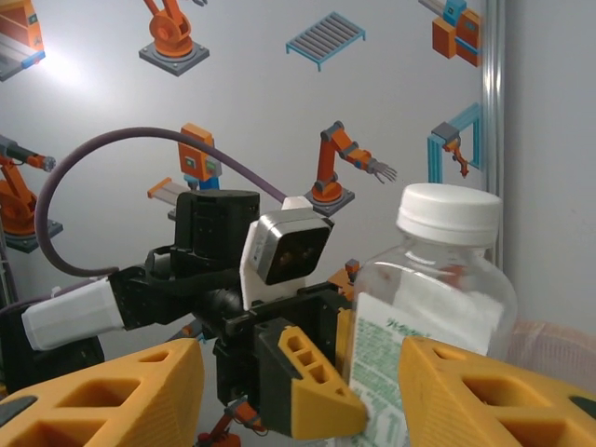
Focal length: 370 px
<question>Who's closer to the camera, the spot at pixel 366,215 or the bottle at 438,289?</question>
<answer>the bottle at 438,289</answer>
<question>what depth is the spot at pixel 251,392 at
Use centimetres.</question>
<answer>23.5 centimetres</answer>
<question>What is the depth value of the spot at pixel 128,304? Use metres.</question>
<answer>0.333 metres</answer>
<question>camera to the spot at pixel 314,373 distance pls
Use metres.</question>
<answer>0.195 metres</answer>
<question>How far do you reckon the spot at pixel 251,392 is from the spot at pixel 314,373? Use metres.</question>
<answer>0.062 metres</answer>
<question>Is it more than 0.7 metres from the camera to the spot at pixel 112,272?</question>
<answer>nope</answer>
